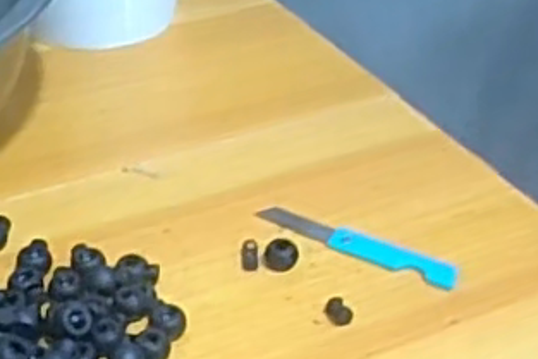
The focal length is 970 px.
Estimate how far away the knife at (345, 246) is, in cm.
53.3
